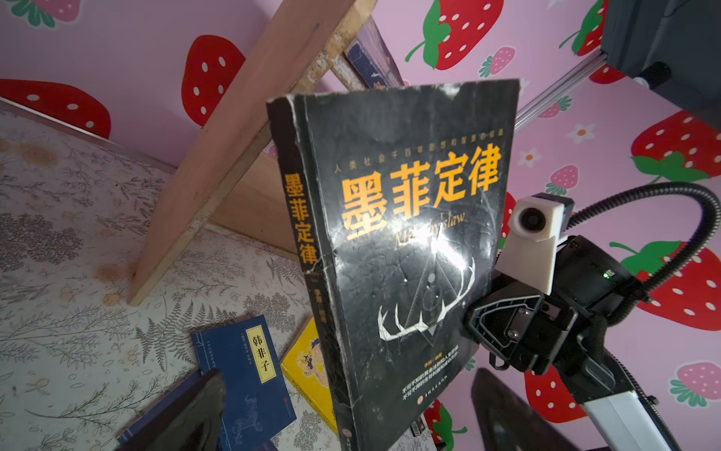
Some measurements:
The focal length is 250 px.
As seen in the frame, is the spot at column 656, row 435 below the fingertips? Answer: yes
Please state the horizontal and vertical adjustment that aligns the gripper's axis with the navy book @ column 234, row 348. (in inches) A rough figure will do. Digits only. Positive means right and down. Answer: -8, 11
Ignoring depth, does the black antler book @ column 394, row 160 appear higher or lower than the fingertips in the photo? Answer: higher
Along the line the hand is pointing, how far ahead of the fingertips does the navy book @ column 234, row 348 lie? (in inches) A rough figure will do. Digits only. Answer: 10
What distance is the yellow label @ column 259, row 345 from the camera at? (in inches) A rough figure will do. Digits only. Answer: 19
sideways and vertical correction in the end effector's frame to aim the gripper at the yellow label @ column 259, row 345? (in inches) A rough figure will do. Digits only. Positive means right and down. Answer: -6, 11
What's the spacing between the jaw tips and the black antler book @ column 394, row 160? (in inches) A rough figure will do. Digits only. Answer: 4
